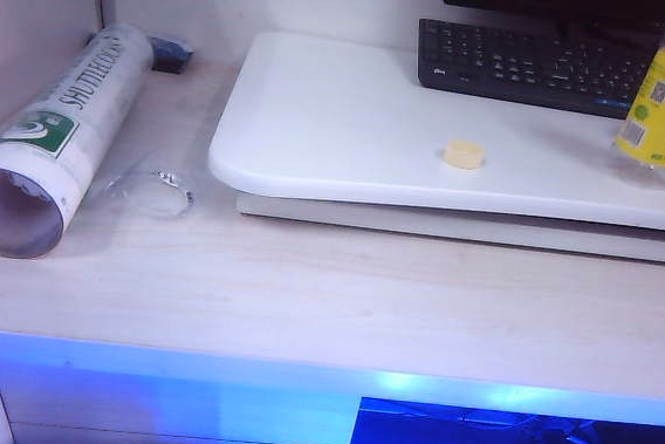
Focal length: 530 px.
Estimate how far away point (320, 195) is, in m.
0.414
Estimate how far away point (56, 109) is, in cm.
41.4
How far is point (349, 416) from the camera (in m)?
0.610
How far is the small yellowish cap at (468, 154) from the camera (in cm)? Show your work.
Real size: about 3.6 cm
Edges: (442, 151), (484, 157)
Size in pixels = sqrt((484 - 442)^2 + (157 - 151)^2) = 42 px
Depth = focal length * real size / size in pixels = 530 * 3.6 / 42 = 45.4 cm
